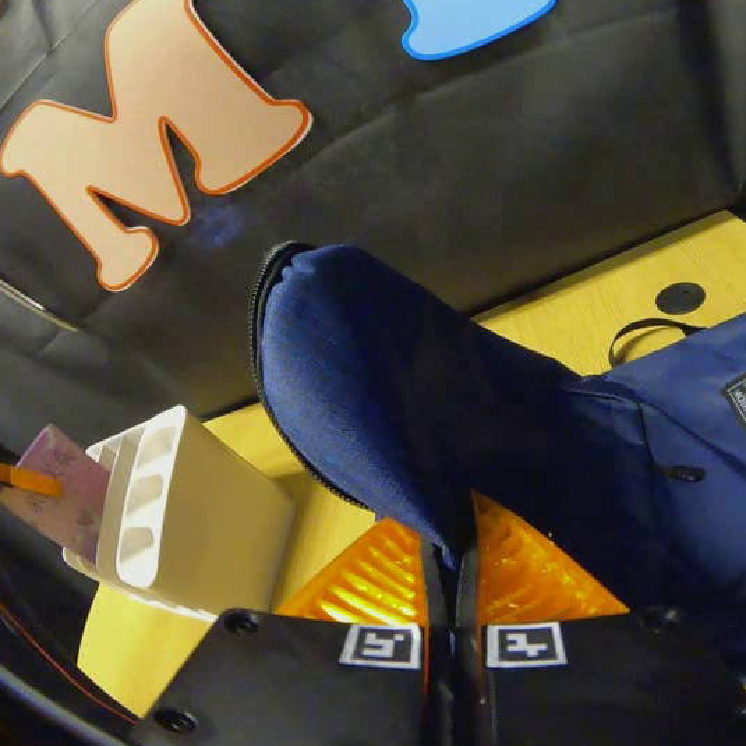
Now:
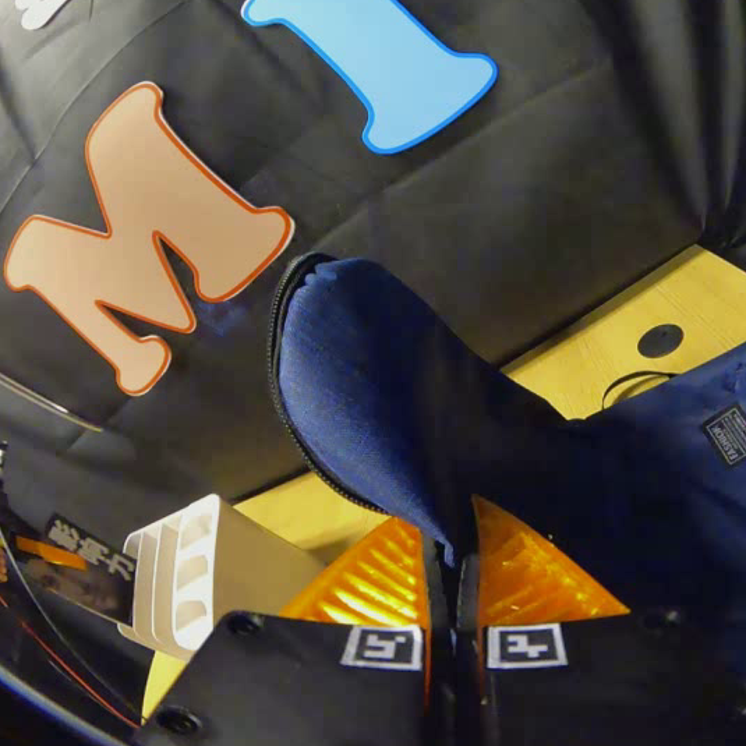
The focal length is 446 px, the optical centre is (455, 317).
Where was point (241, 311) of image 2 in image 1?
[240, 208]
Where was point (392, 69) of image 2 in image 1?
out of view
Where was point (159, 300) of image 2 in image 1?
[155, 189]
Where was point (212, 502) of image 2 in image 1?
[178, 415]
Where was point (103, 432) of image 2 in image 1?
[78, 333]
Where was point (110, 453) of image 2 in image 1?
[82, 357]
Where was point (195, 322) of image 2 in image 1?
[189, 215]
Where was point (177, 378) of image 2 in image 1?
[161, 273]
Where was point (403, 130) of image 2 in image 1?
[446, 39]
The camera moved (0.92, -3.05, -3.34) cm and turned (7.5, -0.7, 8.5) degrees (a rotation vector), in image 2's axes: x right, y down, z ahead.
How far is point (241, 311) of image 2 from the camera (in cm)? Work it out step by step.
Match in image 1: (240, 208)
Lens distortion: too large to triangulate
Estimated depth ≈ 48.2 cm
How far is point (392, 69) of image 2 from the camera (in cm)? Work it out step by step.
Match in image 1: out of view, so can't triangulate
Estimated depth ≈ 38.7 cm
